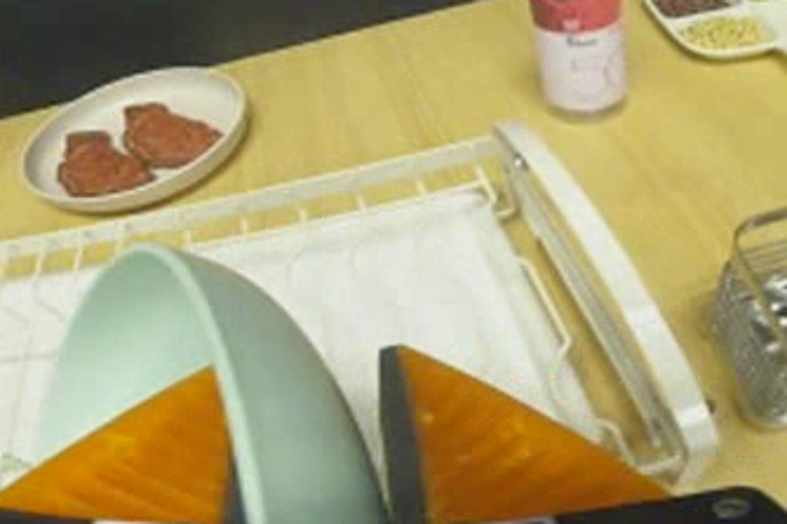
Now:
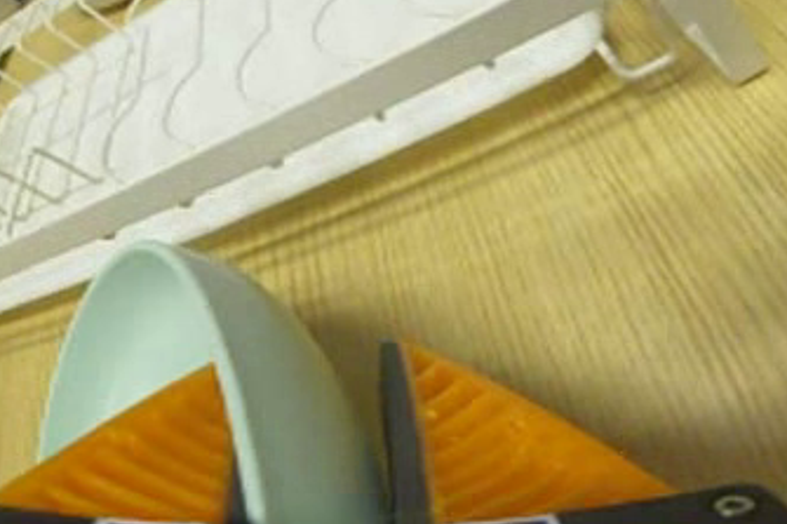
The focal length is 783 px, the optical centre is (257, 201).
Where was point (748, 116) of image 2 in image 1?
out of view
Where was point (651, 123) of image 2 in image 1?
out of view
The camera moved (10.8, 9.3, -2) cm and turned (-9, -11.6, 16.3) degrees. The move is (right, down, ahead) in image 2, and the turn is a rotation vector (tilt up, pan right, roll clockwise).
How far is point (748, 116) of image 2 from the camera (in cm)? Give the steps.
In image 1: out of view, so can't triangulate
Estimated depth ~ 21.9 cm
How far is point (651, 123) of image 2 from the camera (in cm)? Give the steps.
In image 1: out of view, so can't triangulate
Estimated depth ~ 24.2 cm
